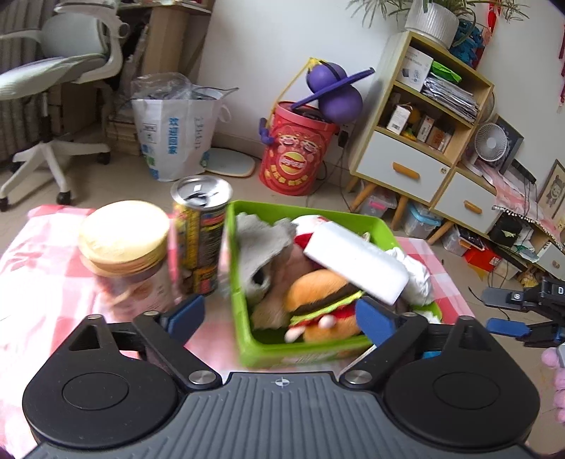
please estimate depth for the burger plush at pixel (324, 303)
22.7cm.

Tell me: the white foam block at pixel (356, 262) or the white crumpled cloth at pixel (416, 275), which is nearer the camera?
The white foam block.

Roughly how far is the white foam block at pixel (356, 262) from the tan lid at pixel (125, 247) in the actual scene?
20.0cm.

Give the depth of the green bin at pixel (243, 310) relative to the camera.
22.0cm.

Compare the depth of the grey plush at pixel (261, 240) and the spot at (373, 181). Which is farther?
The spot at (373, 181).

I need to know which of the Santa plush at pixel (305, 226) and the drink can at pixel (199, 233) is farther from the camera.
The Santa plush.

